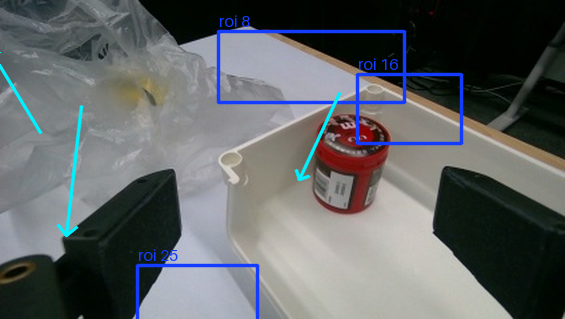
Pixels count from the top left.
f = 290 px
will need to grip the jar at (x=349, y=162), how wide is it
Approx. 2.4 in.

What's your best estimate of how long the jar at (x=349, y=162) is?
Approx. 3.8 in.

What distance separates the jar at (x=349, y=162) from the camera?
Approx. 9.5 in.

